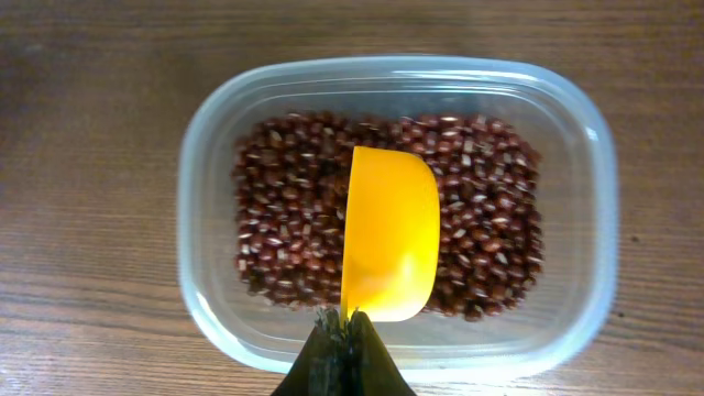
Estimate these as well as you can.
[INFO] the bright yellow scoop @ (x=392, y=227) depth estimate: 4.2 inches
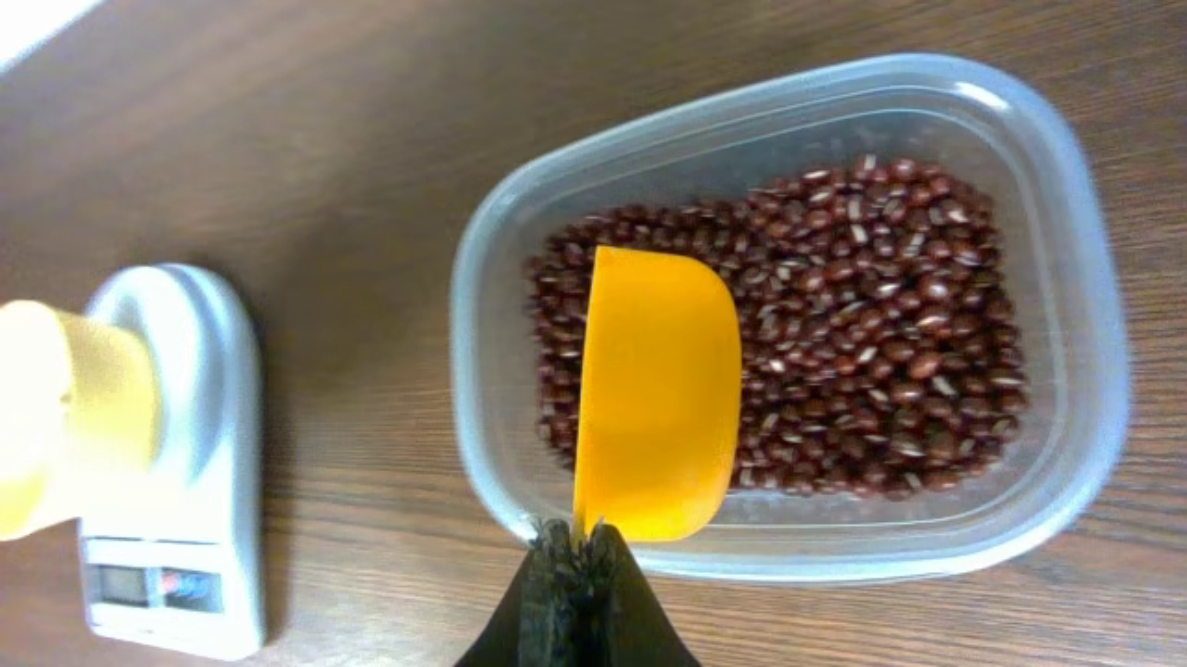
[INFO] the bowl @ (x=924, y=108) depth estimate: 5.4 inches
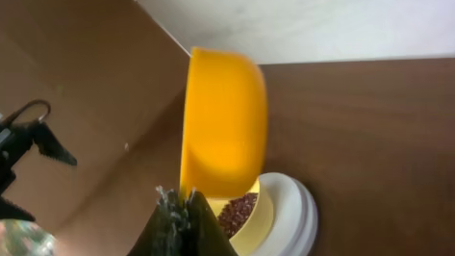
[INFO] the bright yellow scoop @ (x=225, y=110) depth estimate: 4.4 inches
